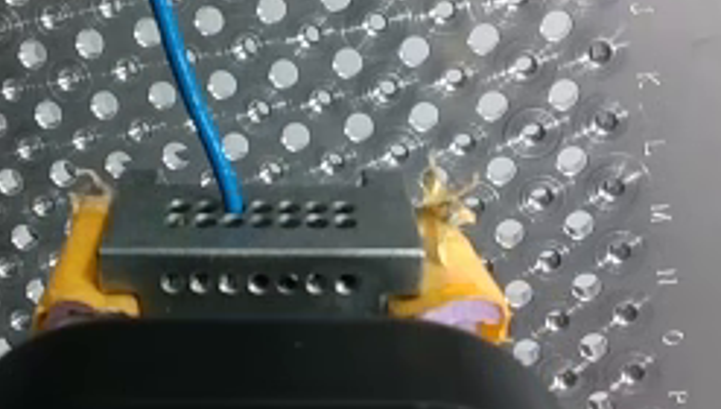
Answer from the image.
Of the surface at column 611, row 165 and the connector at column 252, row 232, the one in front from the camera's view is the connector at column 252, row 232.
In this image, the depth of the surface at column 267, row 352 is roughly 9 centimetres.
Measured point to point, the connector at column 252, row 232 and the surface at column 389, row 135 are 15 centimetres apart.
The surface at column 129, row 138 is at a depth of 28 centimetres.
From the lens, the surface at column 86, row 54 is about 27 centimetres away.
From the lens, the surface at column 681, row 33 is about 26 centimetres away.
